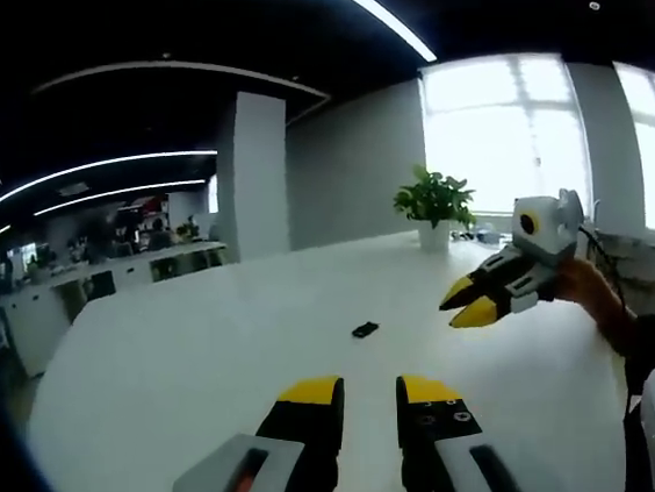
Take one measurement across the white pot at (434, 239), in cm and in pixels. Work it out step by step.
True size ≈ 13.8 cm
Edges: (419, 237), (448, 237)
Apparent size = 448 - 419 = 29 px
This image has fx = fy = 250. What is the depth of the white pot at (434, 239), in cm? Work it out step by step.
Depth = focal length · true size / apparent size = 250 · 13.8 / 29 = 119.0 cm
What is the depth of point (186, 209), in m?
4.156
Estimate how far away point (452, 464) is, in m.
0.046
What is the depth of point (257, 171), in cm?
296.1
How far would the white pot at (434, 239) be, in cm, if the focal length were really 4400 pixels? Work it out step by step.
Depth = focal length · true size / apparent size = 4400 · 13.8 / 29 = 2093.8 cm
